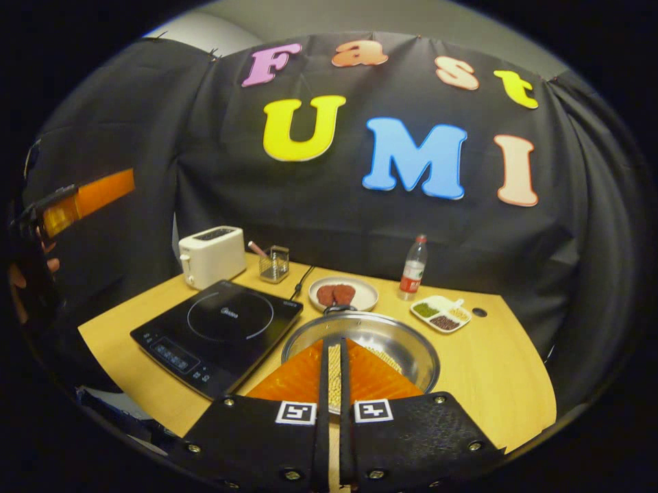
Q1. Where in the image can you see the white toaster?
A1. [212, 255]

Q2. Using depth, how far is the spot at [299, 92] from the spot at [454, 139]?
A2. approx. 62.5 centimetres

Q3. the depth at the black induction cooktop?
A3. approx. 38.7 centimetres

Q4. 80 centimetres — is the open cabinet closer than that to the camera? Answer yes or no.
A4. I'd need a view that shows the open cabinet, and this one doesn't.

Q5. Give the pixel coordinates of a steel pot.
A5. [397, 342]

